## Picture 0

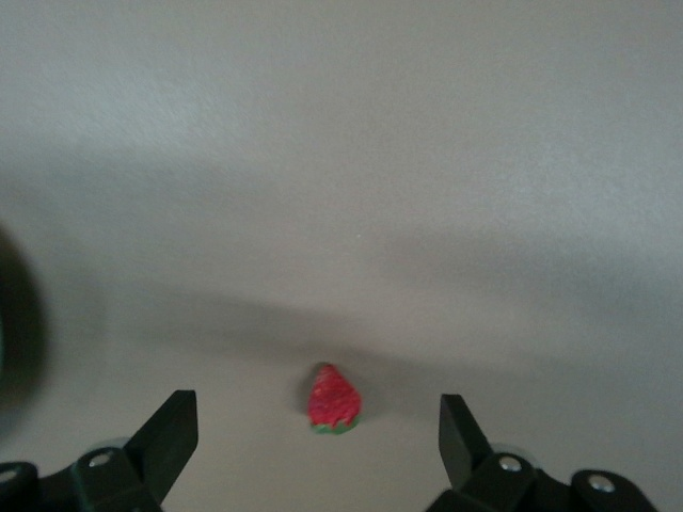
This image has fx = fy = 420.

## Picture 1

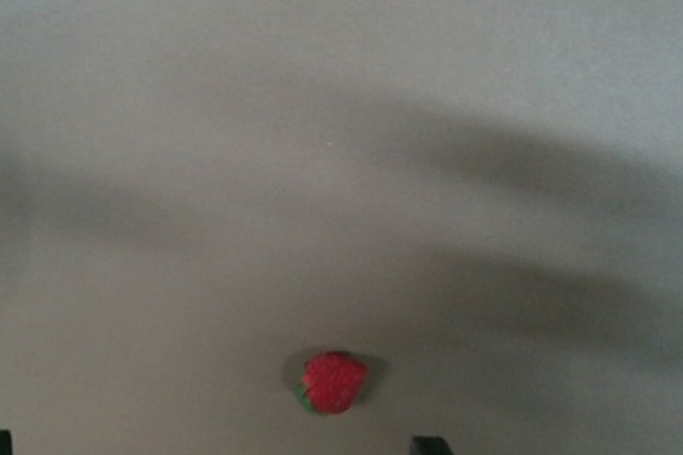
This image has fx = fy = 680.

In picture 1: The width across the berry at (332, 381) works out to 2.9 cm.
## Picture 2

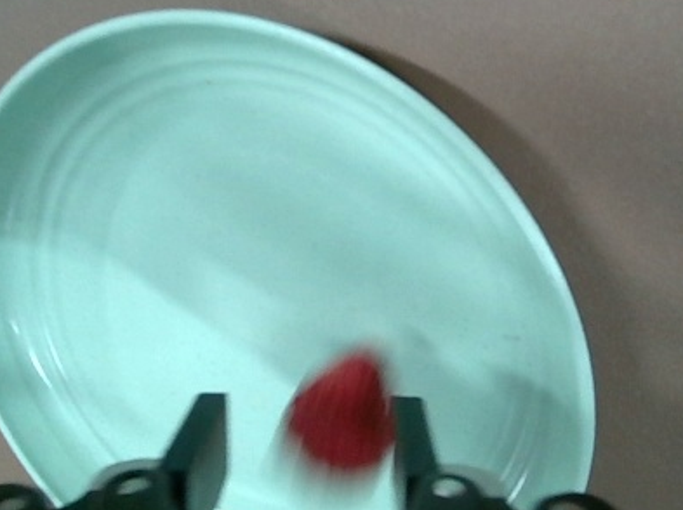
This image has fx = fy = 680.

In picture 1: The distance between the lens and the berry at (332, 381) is 34.1 cm.
